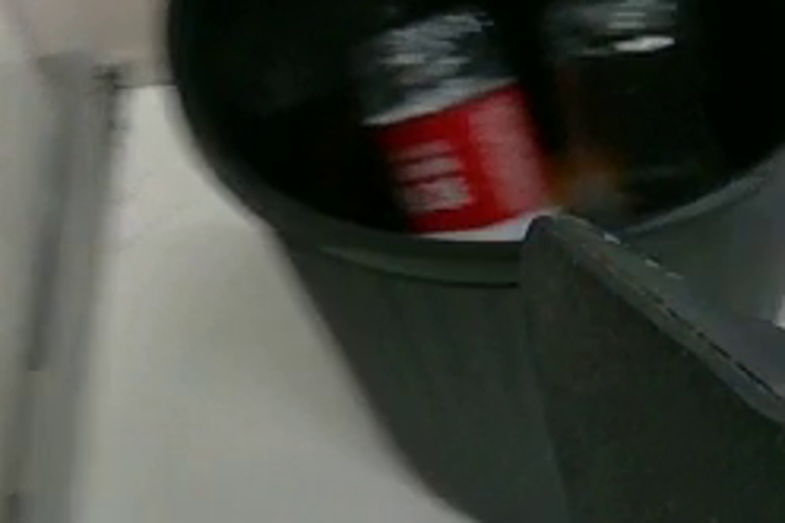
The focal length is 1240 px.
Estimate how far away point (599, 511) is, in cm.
12.4
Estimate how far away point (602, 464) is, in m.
0.12
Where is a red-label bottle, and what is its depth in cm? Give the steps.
Location: (454, 150)
Opposite edges: (383, 148), (523, 106)
Size in the image = √((523 − 383)² + (148 − 106)²) = 146 px
Actual size ≈ 6.1 cm
Depth = focal length × actual size ÷ size in the image = 1240 × 6.1 ÷ 146 = 51.8 cm
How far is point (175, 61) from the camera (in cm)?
42.1
